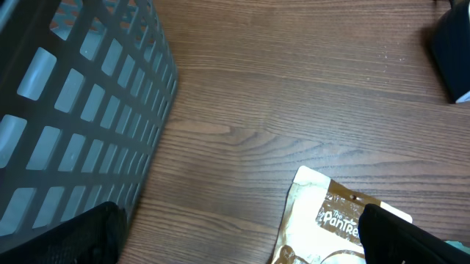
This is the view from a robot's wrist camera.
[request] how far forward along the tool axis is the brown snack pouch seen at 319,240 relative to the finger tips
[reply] ~142 mm
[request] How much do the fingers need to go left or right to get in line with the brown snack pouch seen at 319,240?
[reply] Right: 107 mm
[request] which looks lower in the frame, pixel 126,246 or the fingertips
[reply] Pixel 126,246
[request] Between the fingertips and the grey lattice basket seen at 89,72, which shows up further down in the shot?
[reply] The fingertips
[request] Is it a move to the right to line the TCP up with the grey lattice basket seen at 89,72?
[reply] Nope
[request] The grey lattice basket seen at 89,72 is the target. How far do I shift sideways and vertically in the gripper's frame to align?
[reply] Left: 100 mm; up: 37 mm
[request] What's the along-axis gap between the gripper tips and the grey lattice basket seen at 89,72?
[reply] ~94 mm
